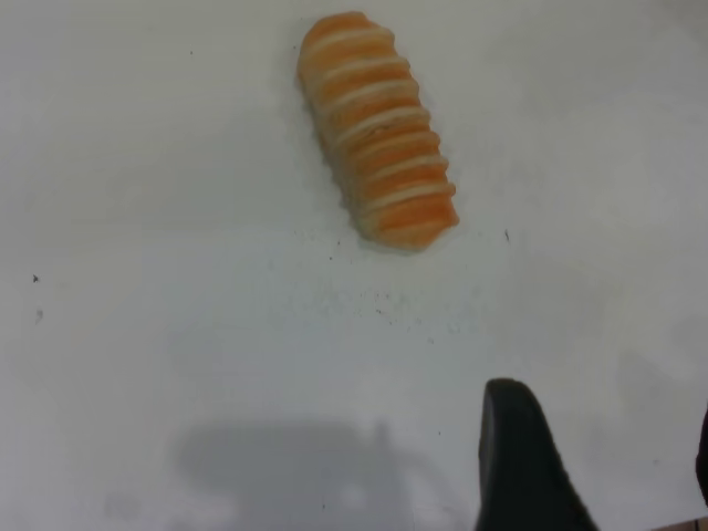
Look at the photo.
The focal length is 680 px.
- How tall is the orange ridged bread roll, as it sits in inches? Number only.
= 1.7
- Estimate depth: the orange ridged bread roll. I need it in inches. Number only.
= 14.9
